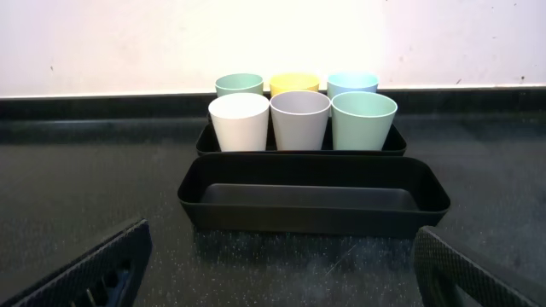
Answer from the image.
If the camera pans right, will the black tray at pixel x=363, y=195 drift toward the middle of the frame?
yes

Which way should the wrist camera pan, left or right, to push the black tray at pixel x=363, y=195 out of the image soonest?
left

